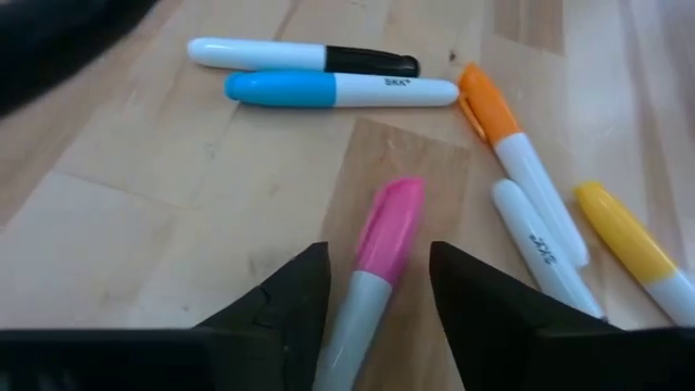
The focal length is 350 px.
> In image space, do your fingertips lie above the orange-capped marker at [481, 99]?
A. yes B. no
B
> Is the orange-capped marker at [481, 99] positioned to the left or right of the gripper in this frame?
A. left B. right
B
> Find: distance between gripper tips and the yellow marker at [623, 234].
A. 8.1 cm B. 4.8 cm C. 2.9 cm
A
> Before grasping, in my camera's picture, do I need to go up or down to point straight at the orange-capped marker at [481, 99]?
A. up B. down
A
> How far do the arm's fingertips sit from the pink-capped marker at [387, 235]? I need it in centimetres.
1.0 cm
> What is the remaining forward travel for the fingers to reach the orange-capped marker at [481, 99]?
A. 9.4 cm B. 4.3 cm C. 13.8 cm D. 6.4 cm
B
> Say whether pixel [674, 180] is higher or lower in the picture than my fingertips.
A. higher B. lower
A
